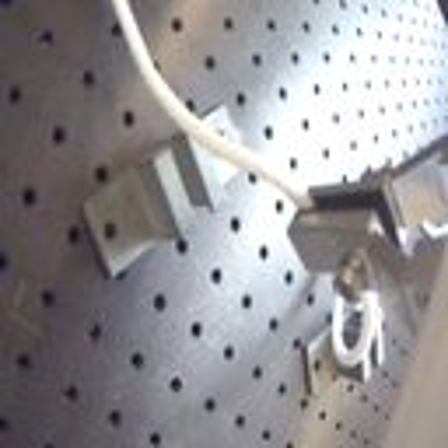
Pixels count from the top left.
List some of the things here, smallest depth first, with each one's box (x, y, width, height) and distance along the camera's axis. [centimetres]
1. silver metal bracket: [84, 108, 150, 168], 16.2 cm
2. silver metal bracket: [301, 312, 84, 84], 24.2 cm

